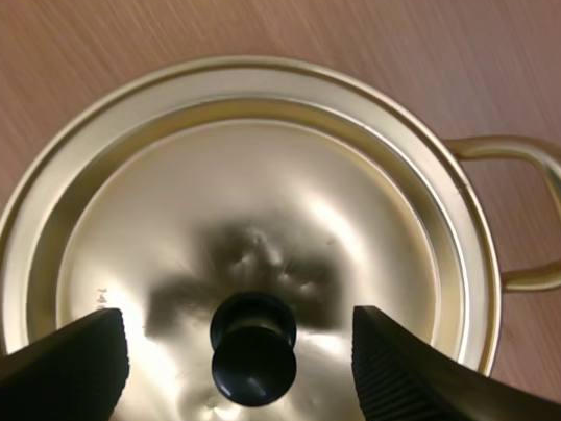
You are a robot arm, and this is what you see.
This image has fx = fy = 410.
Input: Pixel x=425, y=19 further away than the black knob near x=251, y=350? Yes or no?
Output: Yes
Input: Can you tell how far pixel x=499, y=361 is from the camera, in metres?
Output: Around 0.216 m
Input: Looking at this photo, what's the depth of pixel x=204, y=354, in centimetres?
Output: Around 13.5 cm
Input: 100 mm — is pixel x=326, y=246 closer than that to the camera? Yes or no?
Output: No
